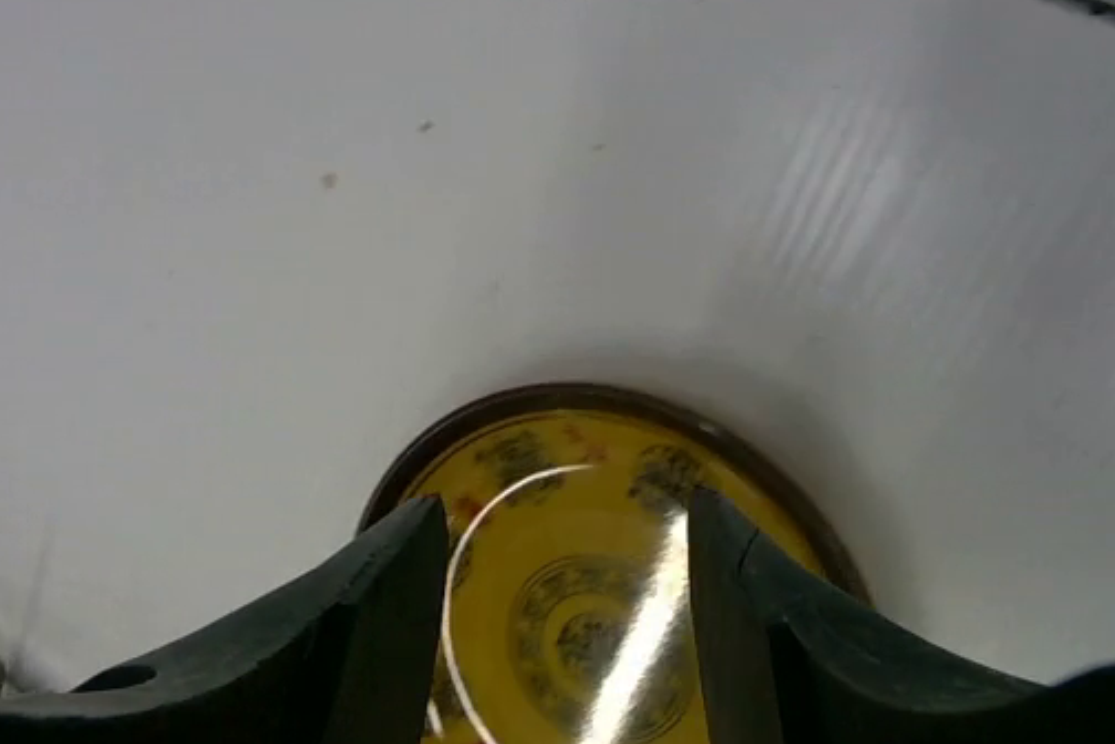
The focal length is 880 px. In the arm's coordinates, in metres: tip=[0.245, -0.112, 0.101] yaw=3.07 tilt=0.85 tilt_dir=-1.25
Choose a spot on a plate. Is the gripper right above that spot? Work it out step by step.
Plate: pixel (589, 658)
Spot straight below the gripper: (686, 451)
Gap right in the image: about -0.029 m
Gap up in the image: about -0.058 m
Image right, in the arm's axes = (cos(yaw), sin(yaw)) = (cos(3.07), sin(3.07)) = (-0.997, 0.072)
Image up, in the arm's axes = (-sin(yaw), cos(yaw)) = (-0.072, -0.997)
Move = gap right * image right + gap up * image up = -0.029 * (-0.997, 0.072) + (-0.058) * (-0.072, -0.997) = (0.033, 0.056) m
Target = tip + move = (0.245, -0.112) + (0.033, 0.056) = (0.278, -0.056) m
Distance to move = sqrt(0.033^2 + 0.056^2) = 0.065 m
Lined up (within 0.02 m)? 0.065 >= 0.02, so no
